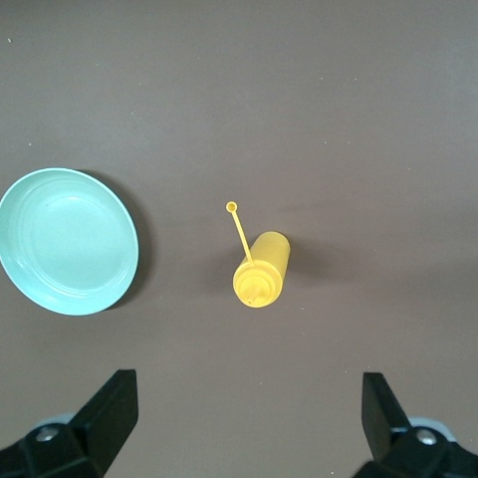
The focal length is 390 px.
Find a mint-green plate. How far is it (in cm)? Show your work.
Position in the image: (67, 243)
Edge pixels: (11, 186), (120, 295)
Apparent span = √((120 − 11)² + (295 − 186)²) = 154 px
Real span ≈ 19.8 cm
Distance from the camera = focal length × real span / apparent span = 390 × 19.8 / 154 = 50.1 cm
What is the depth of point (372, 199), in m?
0.479
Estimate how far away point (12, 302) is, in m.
0.560
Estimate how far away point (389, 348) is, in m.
0.521
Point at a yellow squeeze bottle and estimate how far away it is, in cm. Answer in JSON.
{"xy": [259, 278], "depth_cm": 36.0}
